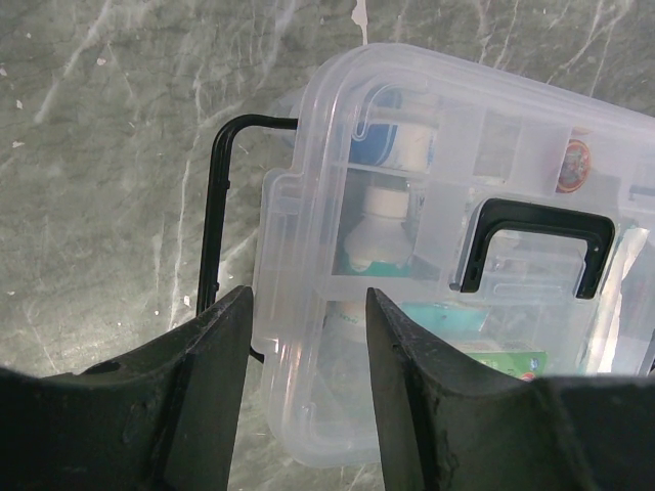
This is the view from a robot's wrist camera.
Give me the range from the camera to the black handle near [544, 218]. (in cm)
It's about 16.6 centimeters away.
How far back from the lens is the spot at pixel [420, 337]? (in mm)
Maybe 96 millimeters.
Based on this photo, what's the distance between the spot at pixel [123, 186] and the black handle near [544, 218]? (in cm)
My estimate is 22.1 centimeters.
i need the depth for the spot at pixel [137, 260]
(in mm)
About 245 millimeters from the camera.
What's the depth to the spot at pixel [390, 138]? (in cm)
The depth is 13.7 centimeters.
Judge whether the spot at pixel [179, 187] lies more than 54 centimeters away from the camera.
no
